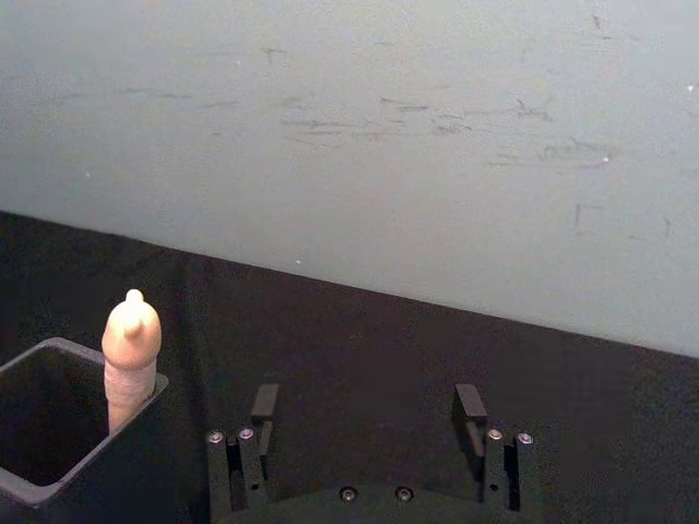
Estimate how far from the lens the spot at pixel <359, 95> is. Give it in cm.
About 36.2 centimeters
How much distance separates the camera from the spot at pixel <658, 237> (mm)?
About 329 millimeters
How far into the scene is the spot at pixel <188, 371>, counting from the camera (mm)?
About 346 millimeters
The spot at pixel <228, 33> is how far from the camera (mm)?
About 378 millimeters
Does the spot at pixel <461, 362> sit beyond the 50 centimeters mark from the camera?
No
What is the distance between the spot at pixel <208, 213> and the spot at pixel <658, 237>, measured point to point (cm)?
About 42.7 centimeters
